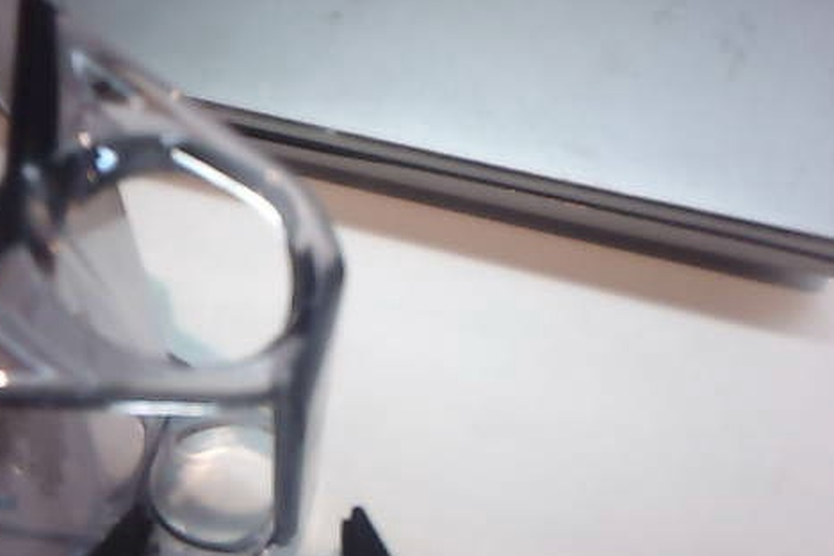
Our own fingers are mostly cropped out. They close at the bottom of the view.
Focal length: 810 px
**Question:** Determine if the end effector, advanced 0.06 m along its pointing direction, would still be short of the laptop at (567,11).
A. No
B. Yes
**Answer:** B

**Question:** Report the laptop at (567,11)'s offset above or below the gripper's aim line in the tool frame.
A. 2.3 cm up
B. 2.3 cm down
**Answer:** A

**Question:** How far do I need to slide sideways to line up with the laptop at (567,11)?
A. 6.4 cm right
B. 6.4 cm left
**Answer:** A

